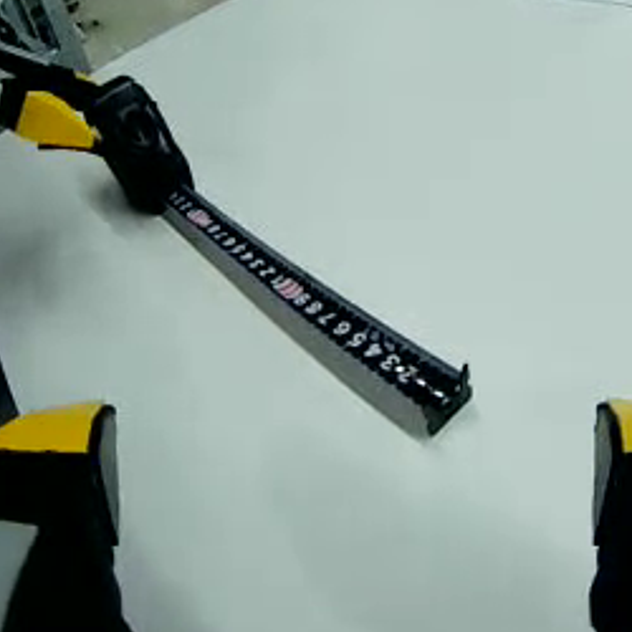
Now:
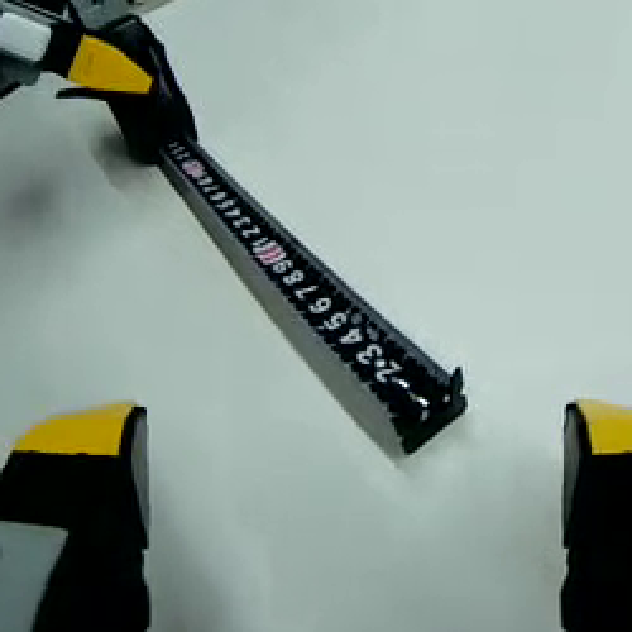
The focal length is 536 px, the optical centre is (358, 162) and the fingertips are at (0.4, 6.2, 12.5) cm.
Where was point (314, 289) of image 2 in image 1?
[334, 315]
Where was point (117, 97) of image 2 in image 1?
[98, 151]
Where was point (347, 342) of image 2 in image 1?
[370, 355]
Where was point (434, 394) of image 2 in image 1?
[448, 387]
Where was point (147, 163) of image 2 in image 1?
[150, 213]
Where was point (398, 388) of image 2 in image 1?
[418, 385]
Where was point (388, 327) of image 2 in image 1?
[403, 340]
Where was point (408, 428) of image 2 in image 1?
[431, 414]
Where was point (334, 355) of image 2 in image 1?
[362, 366]
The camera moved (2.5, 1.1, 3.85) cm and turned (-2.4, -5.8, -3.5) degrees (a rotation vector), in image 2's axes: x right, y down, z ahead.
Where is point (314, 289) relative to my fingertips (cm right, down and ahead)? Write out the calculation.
In image 1: (334, 315)
Lens distortion: small
With the camera's turn undone = (334, 315) rotated by (2.4, 5.8, 3.5) degrees = (380, 291)
Shift in x = 380 - 314 = 66 px
Pixels from centre = 380 - 358 = 22 px
Depth = (focal length × move right - pixels from centre × move ahead) / shift = (536 × 2.5 - 22 × 3.85) / 66 = (1340 - 84.7) / 66 = 1255.3 / 66 = 19.0 cm
Right of the camera = (x - centre x) × depth / focal length = (314 - 358) × 19.0 / 536 = -1.6 cm
Down from the camera = (y - centre y) × depth / focal length = (289 - 162) × 19.0 / 536 = 4.5 cm
From the fingertips = (right, down, depth) - fingertips = (-1.6, 4.5, 19.0) - (0.4, 6.2, 12.5) = (-2.0, -1.7, 6.5) cm
Would the fingertips close on that exact spot? no
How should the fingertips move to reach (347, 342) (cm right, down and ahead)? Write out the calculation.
In image 1: (370, 355)
Lens distortion: small
With the camera's turn undone = (370, 355) rotated by (2.4, 5.8, 3.5) degrees = (413, 333)
Shift in x = 413 - 347 = 66 px
Pixels from centre = 413 - 358 = 55 px
Depth = (focal length × move right - pixels from centre × move ahead) / shift = (536 × 2.5 - 55 × 3.85) / 66 = (1340 - 211.75) / 66 = 1128.25 / 66 = 17.1 cm
Right of the camera ≈ -0.4 cm
Down from the camera ≈ 6.0 cm
From the fingertips = (right, down, depth) - fingertips = (-0.4, 6.0, 17.1) - (0.4, 6.2, 12.5) = (-0.8, -0.2, 4.6) cm
Would the fingertips close on that exact spot? no
